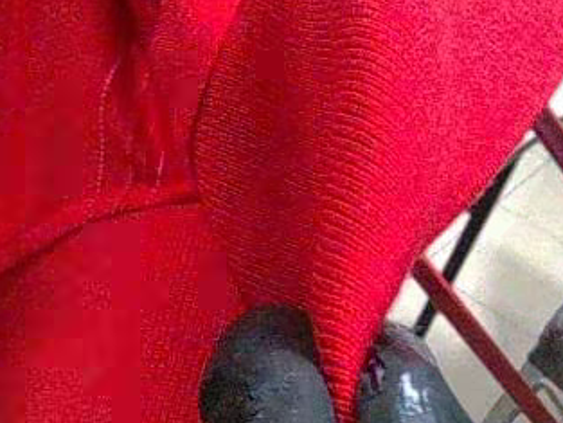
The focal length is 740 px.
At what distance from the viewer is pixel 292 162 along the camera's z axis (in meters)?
0.10

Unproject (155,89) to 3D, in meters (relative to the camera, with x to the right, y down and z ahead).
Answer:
(-0.023, -0.022, 0.136)

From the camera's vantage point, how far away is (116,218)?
139 mm

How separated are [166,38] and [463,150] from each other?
51mm

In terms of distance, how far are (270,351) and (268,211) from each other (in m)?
0.03

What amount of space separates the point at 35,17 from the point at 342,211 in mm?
94

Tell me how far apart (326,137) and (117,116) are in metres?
0.07

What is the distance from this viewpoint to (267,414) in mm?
65

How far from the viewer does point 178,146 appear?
12.3 cm

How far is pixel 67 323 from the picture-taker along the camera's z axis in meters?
0.14

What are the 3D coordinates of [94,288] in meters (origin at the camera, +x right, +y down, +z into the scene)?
(-0.035, 0.015, 0.134)

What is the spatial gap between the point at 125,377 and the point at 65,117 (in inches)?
2.26

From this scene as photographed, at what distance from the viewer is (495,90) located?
114mm

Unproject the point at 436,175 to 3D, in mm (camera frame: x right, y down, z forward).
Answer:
(20, -4, 97)

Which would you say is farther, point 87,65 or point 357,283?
point 87,65

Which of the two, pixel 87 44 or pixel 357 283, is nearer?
pixel 357 283

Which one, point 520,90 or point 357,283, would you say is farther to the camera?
point 520,90

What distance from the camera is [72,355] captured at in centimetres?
13.1

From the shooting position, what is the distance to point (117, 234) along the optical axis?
13.7 cm

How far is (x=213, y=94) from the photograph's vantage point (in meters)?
0.12
